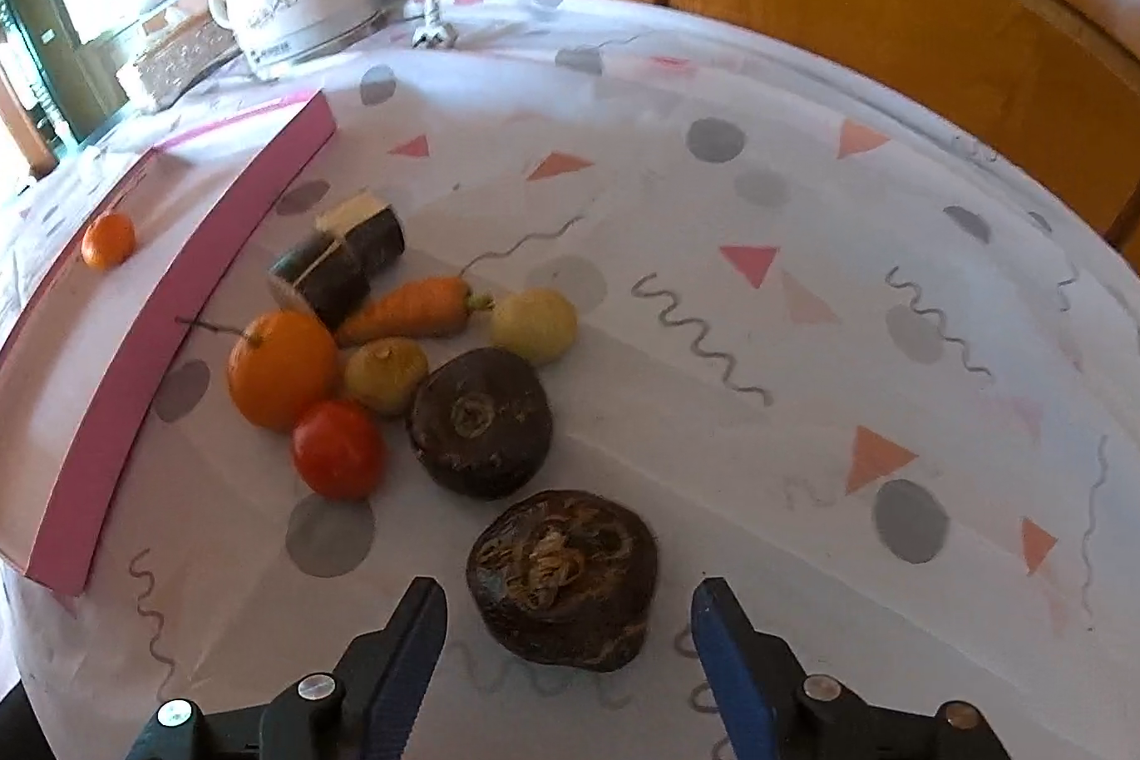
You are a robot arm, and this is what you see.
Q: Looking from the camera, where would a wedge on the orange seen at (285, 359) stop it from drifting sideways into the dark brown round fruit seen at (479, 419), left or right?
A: Right
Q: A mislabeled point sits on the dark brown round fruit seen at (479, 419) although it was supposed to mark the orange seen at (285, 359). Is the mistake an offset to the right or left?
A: Right
